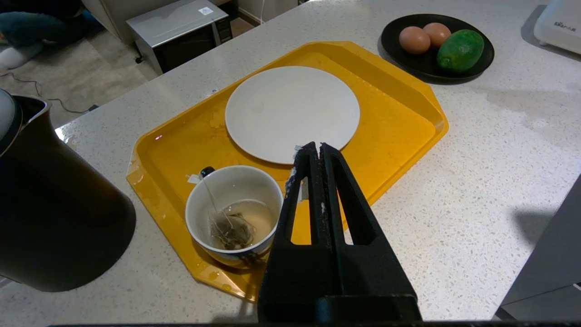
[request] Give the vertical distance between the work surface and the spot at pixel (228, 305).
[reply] 0.0 inches
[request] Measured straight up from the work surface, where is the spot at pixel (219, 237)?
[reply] 1.7 inches
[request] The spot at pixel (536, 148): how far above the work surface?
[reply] 0.0 inches
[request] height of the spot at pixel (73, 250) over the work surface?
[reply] 2.2 inches
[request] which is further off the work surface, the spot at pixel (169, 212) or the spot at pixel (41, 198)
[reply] the spot at pixel (41, 198)
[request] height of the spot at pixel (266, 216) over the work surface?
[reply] 1.4 inches
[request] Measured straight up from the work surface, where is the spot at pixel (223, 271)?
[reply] 1.0 inches
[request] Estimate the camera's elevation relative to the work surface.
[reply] 13.6 inches
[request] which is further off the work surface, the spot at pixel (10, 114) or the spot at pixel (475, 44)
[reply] the spot at pixel (10, 114)
